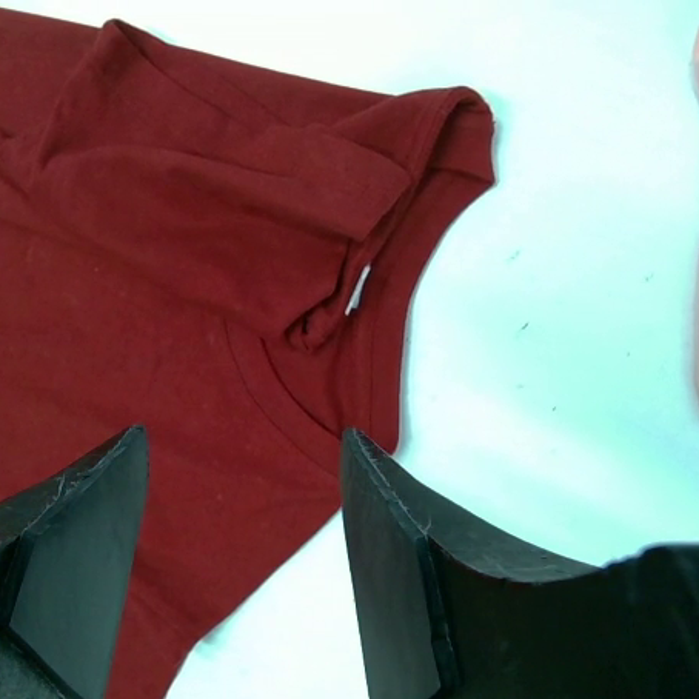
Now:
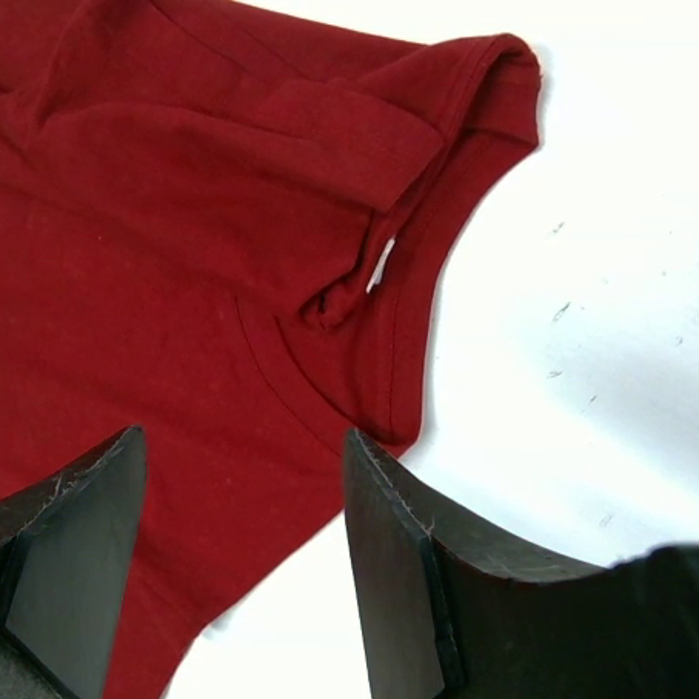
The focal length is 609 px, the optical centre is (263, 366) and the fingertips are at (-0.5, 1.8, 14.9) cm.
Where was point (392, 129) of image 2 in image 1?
[364, 168]
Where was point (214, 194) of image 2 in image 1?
[205, 228]
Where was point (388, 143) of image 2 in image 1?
[362, 181]
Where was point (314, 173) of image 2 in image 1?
[296, 207]
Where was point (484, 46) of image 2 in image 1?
[443, 97]
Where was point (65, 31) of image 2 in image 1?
[67, 82]
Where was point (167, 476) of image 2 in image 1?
[160, 495]
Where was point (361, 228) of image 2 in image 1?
[339, 256]
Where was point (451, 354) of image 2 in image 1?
[425, 371]
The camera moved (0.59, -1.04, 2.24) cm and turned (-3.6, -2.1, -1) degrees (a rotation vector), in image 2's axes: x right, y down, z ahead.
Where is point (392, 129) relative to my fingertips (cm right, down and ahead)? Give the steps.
Match in image 1: (364, 168)
Lens distortion: small
Corrected for the turn = (364, 168) rotated by (3.6, 2.1, 1) degrees = (394, 125)
Shift in y = 125 − 129 = -4 px, too small to triangulate
Estimated depth ≈ 25.6 cm
Right of the camera = (x − centre x) × depth ÷ focal length = (392 − 263) × 25.6 ÷ 609 = 5.4 cm
Down from the camera = (y − centre y) × depth ÷ focal length = (129 − 366) × 25.6 ÷ 609 = -10.0 cm
Offset = (right, down, depth) − fingertips = (5.4, -10.0, 25.6) − (-0.5, 1.8, 14.9) = (5.9, -11.8, 10.7) cm
Is that point where the fingertips would close? no
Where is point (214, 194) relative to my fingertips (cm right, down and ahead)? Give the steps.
Match in image 1: (205, 228)
Lens distortion: small
Corrected for the turn = (205, 228) rotated by (3.6, 2.1, 1) degrees = (229, 187)
Shift in x = 229 − 214 = 15 px
Pixels from centre = 229 − 263 = -34 px
Depth = (focal length × move right − pixels from centre × move ahead) ÷ shift = (609 × 0.59 − (-34) × 2.24) ÷ 15 = (359.31 − (-76.16)) ÷ 15 = 435.47 ÷ 15 = 29.0 cm
Right of the camera = (x − centre x) × depth ÷ focal length = (214 − 263) × 29.0 ÷ 609 = -2.3 cm
Down from the camera = (y − centre y) × depth ÷ focal length = (194 − 366) × 29.0 ÷ 609 = -8.2 cm
Offset = (right, down, depth) − fingertips = (-2.3, -8.2, 29.0) − (-0.5, 1.8, 14.9) = (-1.8, -10.0, 14.1) cm
Is that point where the fingertips would close? no
